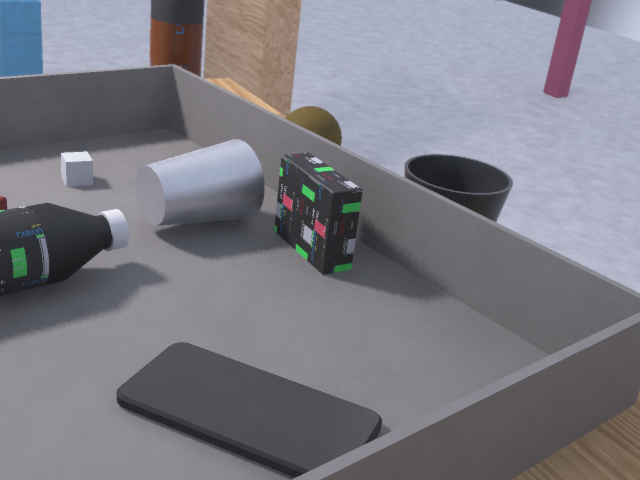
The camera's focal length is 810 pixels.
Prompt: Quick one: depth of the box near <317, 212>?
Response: 25.2 inches

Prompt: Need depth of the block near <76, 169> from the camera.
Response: 29.3 inches

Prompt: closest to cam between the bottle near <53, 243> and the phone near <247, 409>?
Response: the phone

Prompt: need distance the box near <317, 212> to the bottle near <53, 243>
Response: 7.9 inches

